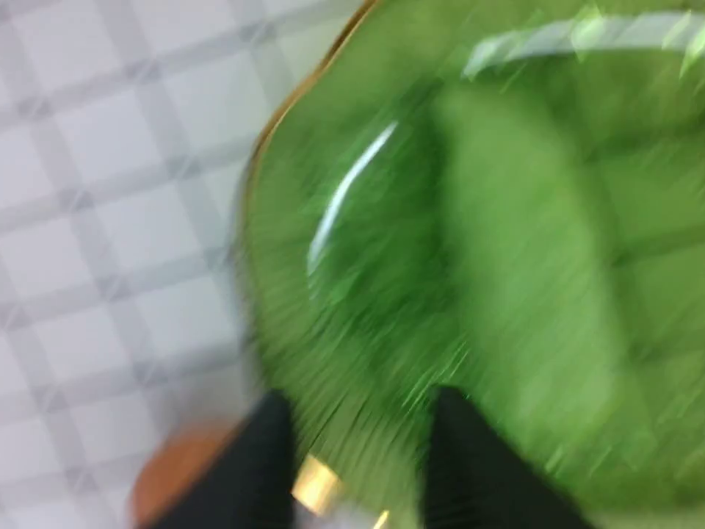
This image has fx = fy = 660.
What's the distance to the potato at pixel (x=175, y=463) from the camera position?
25.2 centimeters.
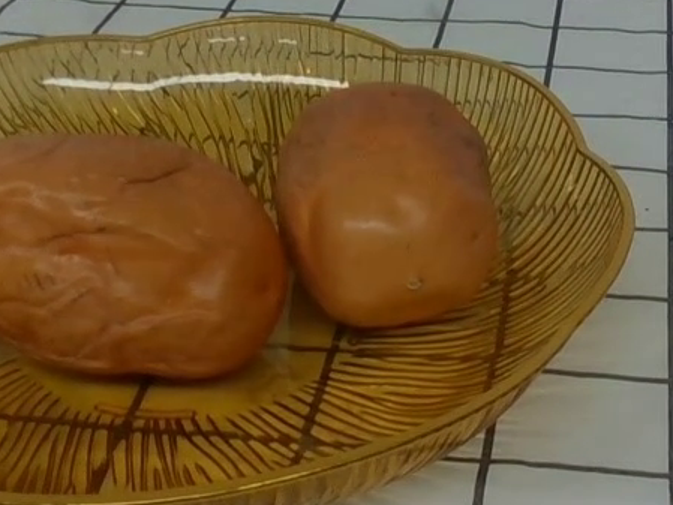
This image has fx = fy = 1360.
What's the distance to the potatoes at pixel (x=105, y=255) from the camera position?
33.9 centimeters.
